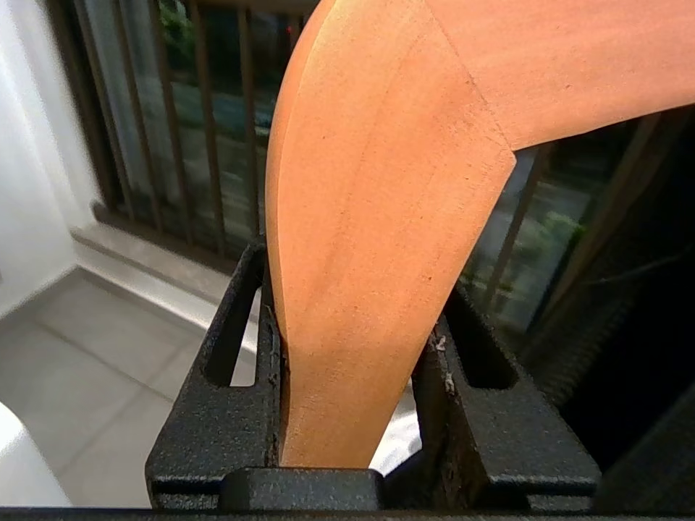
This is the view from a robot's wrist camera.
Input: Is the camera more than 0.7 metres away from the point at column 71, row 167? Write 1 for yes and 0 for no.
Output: 1
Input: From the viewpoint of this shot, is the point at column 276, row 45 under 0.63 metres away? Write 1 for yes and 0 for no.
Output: 0
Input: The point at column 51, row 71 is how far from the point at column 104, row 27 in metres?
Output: roughly 0.27 metres
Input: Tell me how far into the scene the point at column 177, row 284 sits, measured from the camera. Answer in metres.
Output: roughly 1.43 metres
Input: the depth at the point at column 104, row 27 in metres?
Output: roughly 1.16 metres
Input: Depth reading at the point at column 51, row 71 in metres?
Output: roughly 1.28 metres
